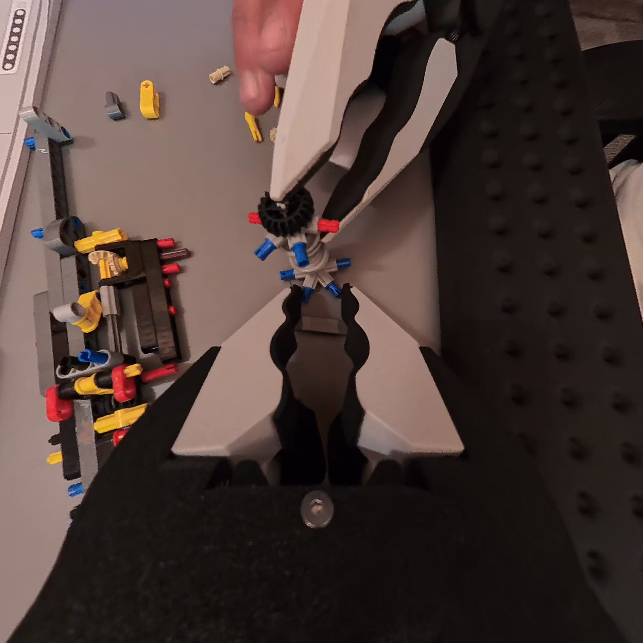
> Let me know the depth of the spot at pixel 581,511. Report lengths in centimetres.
Maybe 11.3 cm.
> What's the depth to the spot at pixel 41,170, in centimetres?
The depth is 15.5 cm.
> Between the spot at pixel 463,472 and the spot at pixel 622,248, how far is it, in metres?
The distance is about 0.170 m.
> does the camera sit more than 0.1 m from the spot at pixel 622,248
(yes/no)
yes
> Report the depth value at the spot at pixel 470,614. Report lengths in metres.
Maybe 0.039 m.
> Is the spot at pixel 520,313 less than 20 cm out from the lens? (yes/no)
yes
